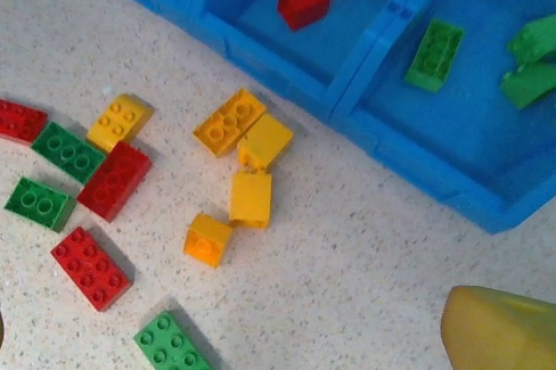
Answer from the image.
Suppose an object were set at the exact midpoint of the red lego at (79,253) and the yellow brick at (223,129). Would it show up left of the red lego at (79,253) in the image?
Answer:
No.
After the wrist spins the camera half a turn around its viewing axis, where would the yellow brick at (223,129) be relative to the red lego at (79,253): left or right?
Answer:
Left.
